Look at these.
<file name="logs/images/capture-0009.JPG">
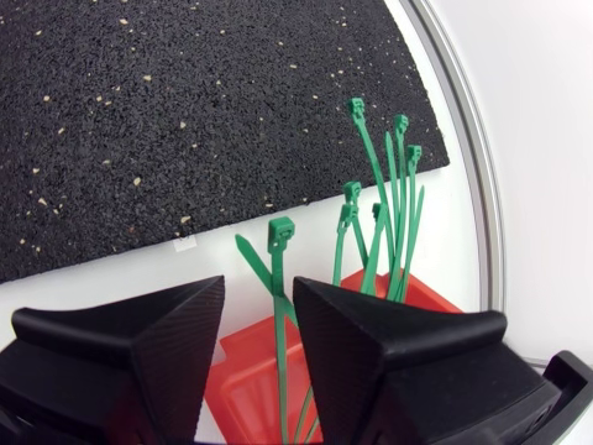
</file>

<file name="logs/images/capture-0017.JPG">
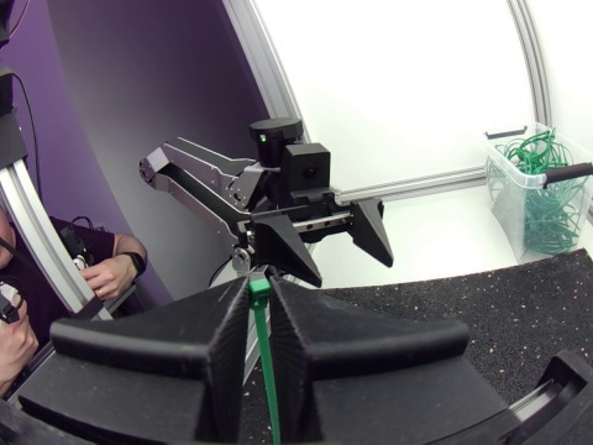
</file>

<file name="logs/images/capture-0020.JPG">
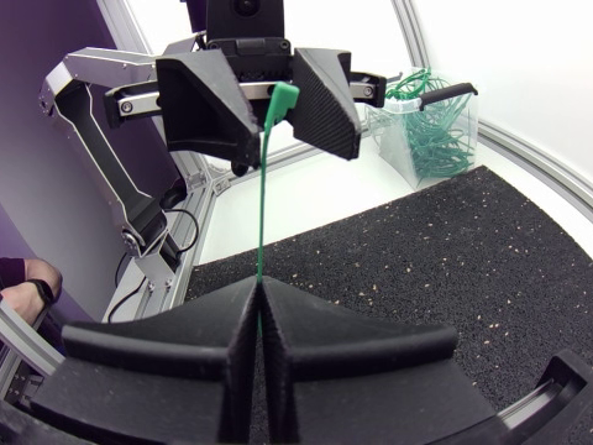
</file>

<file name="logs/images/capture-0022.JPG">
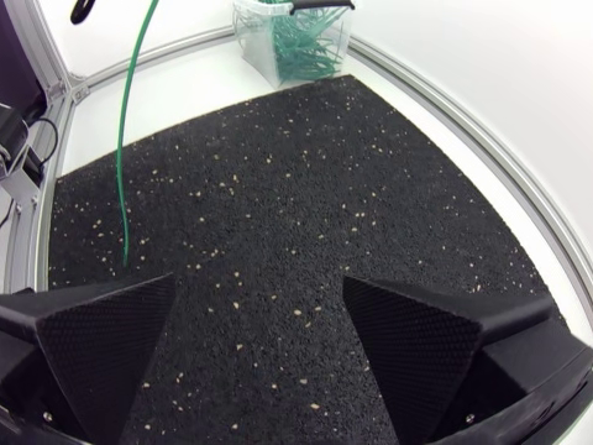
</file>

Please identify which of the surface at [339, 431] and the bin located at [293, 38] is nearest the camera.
the surface at [339, 431]

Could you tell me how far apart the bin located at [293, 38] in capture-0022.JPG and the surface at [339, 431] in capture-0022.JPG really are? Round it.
52 centimetres

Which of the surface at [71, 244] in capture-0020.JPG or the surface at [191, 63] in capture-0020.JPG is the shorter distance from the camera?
the surface at [191, 63] in capture-0020.JPG

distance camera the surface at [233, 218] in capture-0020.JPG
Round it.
63 centimetres

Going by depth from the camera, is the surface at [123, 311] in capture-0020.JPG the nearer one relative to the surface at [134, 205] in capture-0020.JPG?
no

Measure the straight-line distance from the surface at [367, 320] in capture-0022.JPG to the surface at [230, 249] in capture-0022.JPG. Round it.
22 centimetres

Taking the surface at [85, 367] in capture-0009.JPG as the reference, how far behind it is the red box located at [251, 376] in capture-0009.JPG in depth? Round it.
9 centimetres

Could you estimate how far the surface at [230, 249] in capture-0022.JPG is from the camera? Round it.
29 centimetres

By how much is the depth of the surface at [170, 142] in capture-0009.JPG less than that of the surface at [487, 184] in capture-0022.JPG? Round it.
21 centimetres

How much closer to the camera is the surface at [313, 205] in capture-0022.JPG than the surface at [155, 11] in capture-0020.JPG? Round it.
20 centimetres

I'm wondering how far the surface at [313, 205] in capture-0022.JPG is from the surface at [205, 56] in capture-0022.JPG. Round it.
53 centimetres

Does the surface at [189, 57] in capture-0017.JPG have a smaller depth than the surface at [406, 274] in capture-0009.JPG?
no

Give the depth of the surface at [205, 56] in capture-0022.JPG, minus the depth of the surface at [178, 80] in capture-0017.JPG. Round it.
-101 centimetres

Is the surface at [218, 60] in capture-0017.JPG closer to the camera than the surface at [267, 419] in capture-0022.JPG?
no

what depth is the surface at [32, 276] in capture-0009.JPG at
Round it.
12 centimetres

